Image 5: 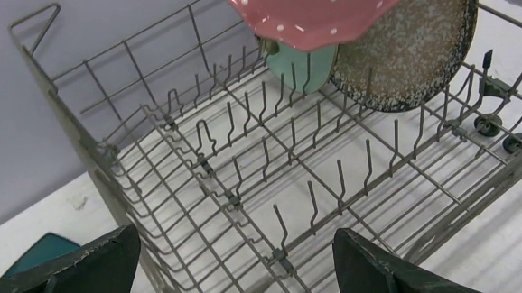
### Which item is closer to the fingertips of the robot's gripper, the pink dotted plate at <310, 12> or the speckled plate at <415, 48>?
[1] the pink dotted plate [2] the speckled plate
1

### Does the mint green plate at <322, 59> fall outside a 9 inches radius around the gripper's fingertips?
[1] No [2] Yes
2

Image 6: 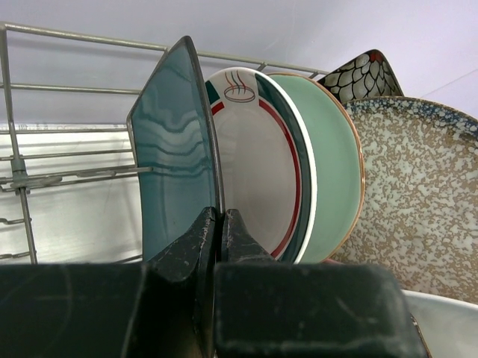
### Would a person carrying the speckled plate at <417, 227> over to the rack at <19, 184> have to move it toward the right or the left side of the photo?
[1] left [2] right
1

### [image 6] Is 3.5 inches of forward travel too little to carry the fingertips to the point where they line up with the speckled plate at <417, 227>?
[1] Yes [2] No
2

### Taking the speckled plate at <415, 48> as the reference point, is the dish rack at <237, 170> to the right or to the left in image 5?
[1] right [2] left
2

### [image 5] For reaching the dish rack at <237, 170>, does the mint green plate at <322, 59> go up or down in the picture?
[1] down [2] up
1

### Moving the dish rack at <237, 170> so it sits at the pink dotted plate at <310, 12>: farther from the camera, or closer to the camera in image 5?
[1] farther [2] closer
2

